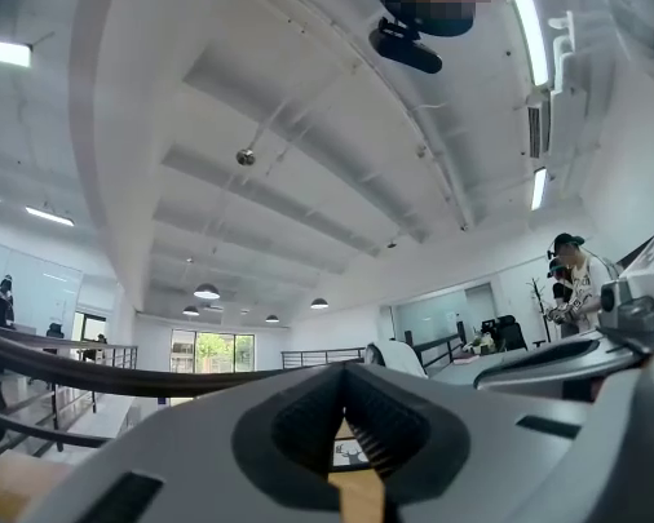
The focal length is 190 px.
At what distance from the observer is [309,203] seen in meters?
3.76

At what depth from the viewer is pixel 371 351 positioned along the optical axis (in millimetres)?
980

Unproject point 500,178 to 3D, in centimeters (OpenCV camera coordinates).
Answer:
(316.1, -155.9, 265.8)

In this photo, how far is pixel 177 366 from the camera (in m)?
5.07

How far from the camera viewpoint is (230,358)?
5.53 meters

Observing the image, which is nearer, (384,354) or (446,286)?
(384,354)

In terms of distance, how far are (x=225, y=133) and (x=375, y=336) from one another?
5.59 m

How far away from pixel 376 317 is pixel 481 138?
15.635 ft

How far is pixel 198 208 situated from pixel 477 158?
5.15m

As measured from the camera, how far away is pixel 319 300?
541.8cm

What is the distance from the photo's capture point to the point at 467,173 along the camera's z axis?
268.6cm

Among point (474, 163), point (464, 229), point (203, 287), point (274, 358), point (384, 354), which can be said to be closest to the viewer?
point (384, 354)

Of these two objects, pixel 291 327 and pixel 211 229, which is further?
pixel 291 327

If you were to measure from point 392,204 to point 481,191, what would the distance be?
5.979ft

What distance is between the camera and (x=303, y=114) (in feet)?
6.72

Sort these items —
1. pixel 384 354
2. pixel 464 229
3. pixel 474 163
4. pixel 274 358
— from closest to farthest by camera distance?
pixel 384 354, pixel 474 163, pixel 464 229, pixel 274 358

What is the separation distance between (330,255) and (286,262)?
1.32m

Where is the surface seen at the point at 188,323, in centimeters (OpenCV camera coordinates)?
(-454.3, 198.3, 547.9)

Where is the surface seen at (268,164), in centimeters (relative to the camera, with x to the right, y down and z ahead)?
(-93.2, -152.2, 284.0)

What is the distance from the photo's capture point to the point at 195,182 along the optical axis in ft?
9.71

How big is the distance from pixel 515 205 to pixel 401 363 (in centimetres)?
502.5

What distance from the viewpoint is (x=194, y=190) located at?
3.11 meters

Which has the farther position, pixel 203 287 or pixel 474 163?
pixel 203 287
